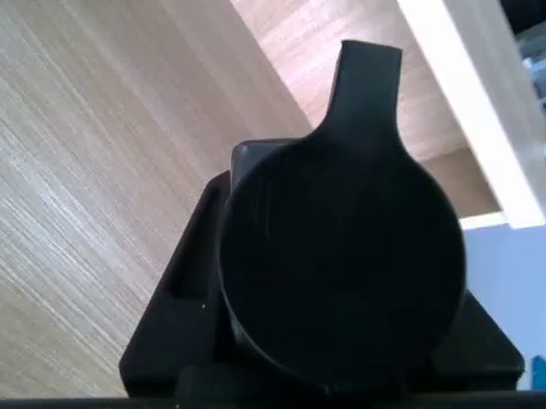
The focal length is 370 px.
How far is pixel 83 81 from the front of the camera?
325 mm

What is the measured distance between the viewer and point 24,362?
0.26 m

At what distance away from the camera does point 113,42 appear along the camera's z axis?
0.35 meters

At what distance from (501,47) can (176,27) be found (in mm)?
319

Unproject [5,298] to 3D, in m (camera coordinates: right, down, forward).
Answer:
(-0.196, 0.069, 0.263)

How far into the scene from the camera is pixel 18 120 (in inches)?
11.28

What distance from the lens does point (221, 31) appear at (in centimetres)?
44.1

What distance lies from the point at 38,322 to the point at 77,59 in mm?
225

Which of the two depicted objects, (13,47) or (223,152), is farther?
(223,152)

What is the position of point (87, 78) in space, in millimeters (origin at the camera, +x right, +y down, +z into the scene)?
(-167, -114, 327)

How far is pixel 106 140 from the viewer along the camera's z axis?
0.33m

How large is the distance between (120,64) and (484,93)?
31.6cm

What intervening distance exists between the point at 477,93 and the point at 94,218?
0.32 m

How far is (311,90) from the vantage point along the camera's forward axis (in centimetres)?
49.1

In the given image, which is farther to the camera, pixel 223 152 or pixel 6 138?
pixel 223 152

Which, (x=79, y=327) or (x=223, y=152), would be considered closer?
(x=79, y=327)

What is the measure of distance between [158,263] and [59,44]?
0.698 feet

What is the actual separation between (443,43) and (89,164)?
0.973 feet

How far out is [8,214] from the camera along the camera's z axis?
0.895 feet

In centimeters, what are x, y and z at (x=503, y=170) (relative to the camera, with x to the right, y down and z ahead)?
(19.3, -2.8, 31.7)

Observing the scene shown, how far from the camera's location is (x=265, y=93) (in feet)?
1.56
